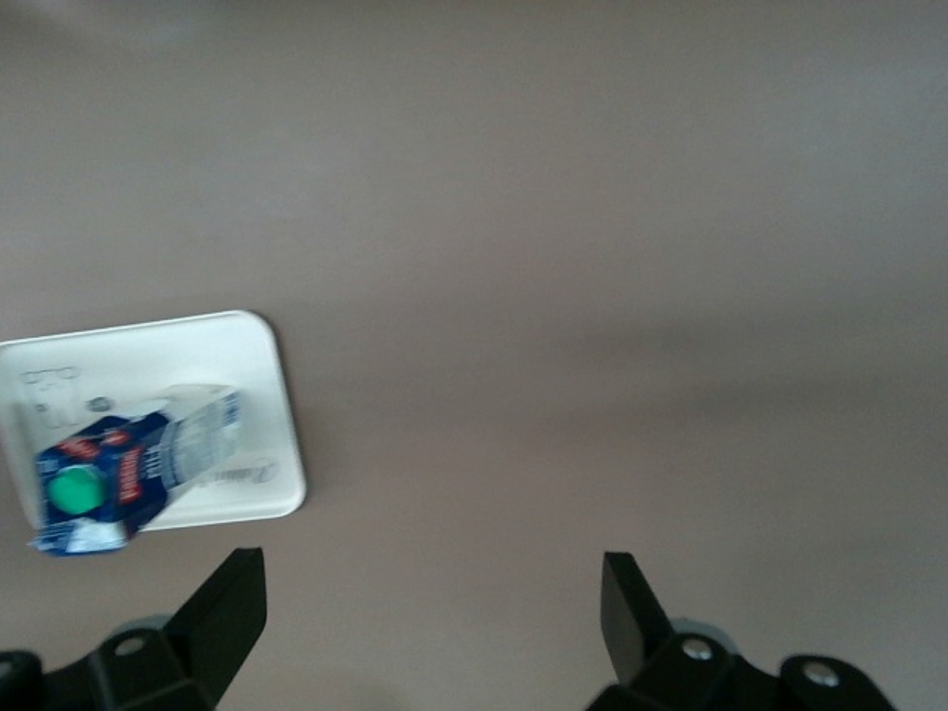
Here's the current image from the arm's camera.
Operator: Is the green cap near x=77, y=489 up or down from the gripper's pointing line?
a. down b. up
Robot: a.
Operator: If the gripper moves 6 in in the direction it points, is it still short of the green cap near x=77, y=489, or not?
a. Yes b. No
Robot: a.
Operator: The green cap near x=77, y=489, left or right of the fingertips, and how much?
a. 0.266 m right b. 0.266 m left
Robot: b.
